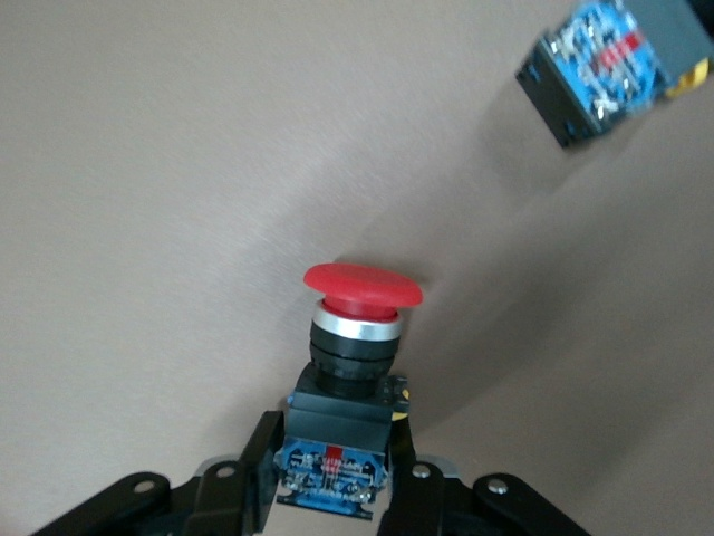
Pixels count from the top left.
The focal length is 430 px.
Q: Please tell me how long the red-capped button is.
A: 1.4 in
